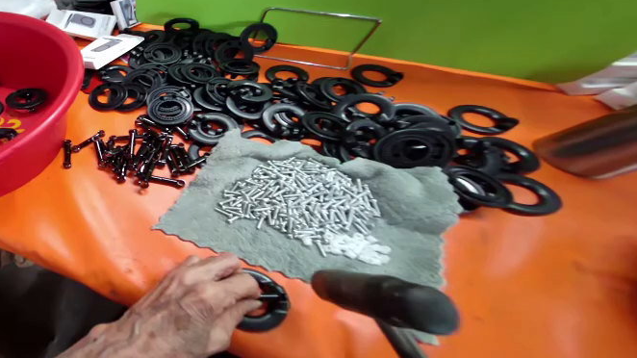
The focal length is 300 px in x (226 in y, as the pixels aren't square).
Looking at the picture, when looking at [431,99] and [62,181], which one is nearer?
[62,181]

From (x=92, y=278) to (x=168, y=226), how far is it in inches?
3.82

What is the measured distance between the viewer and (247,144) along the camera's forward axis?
0.357 meters

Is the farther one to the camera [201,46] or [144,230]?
[201,46]

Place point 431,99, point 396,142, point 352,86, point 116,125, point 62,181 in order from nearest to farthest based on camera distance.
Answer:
1. point 62,181
2. point 116,125
3. point 396,142
4. point 352,86
5. point 431,99

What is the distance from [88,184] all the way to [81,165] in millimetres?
35

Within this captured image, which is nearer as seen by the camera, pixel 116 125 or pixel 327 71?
pixel 116 125

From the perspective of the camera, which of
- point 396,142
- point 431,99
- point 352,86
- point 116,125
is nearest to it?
point 116,125

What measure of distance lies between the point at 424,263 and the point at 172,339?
9.78 inches

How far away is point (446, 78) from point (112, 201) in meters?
0.504

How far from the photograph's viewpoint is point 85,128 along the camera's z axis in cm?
31.8

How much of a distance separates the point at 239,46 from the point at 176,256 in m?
0.410

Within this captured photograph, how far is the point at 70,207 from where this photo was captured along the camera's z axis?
0.254 m

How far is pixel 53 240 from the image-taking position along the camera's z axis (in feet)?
0.758

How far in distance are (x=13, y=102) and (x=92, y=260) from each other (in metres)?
0.291

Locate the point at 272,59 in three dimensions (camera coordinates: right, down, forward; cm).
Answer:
(-4.5, -23.8, 49.9)

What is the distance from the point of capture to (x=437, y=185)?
0.419 m

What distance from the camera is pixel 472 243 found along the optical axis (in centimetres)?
42.5

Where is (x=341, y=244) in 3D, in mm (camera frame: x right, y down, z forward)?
(17, 79, 363)

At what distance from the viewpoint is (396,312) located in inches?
8.32

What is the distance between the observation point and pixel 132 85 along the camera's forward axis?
0.347 m

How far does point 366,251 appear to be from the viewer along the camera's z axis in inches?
14.64

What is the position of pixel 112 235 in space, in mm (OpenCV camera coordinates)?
(-172, 84, 264)
